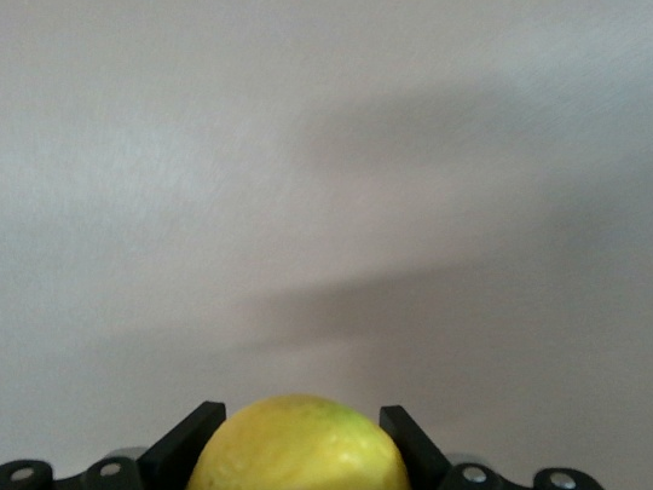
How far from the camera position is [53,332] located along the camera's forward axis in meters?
0.239

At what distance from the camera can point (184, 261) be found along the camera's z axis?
0.763ft

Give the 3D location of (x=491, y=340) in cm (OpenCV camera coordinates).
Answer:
(8.5, 4.9, 24.0)

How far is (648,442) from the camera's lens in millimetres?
251

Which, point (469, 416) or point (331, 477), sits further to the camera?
point (469, 416)

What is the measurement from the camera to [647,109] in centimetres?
21.9

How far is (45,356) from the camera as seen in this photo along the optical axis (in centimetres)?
24.2

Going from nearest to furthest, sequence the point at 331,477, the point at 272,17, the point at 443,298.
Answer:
1. the point at 331,477
2. the point at 272,17
3. the point at 443,298

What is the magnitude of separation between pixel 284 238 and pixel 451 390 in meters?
0.118

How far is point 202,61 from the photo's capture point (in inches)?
8.50

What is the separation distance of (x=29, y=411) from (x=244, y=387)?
11.6 centimetres

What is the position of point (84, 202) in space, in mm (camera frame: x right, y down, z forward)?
(-117, -20, 227)

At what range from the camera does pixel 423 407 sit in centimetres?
24.6

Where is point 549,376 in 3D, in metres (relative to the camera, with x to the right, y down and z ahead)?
(0.118, 0.070, 0.244)

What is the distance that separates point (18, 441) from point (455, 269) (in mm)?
249

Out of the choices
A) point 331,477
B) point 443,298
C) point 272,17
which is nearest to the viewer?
point 331,477

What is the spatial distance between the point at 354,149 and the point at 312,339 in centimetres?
9.7

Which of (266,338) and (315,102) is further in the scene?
(266,338)

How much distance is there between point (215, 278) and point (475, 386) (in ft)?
0.480

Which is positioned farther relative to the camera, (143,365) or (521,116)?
(143,365)

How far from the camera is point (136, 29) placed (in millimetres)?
213

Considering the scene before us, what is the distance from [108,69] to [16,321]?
0.134 meters

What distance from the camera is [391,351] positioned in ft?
0.790
